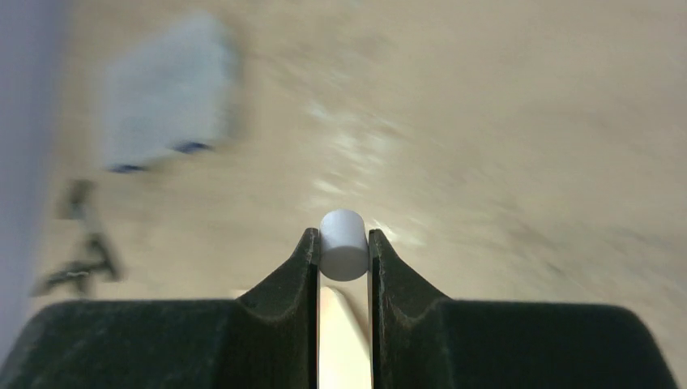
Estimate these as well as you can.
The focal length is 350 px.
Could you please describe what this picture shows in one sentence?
A blurry view from a gripper shows its two dark fingers around a small whitish rounded object above a shiny beige surface, with a pale blue-grey item and a dark object off to the left.

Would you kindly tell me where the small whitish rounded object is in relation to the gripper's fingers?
It is between the tips of the two dark gripper fingers.

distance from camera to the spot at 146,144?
15.5 inches

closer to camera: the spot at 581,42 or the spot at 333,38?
the spot at 581,42

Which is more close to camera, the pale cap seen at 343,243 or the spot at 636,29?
the pale cap seen at 343,243

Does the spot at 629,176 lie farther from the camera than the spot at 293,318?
yes

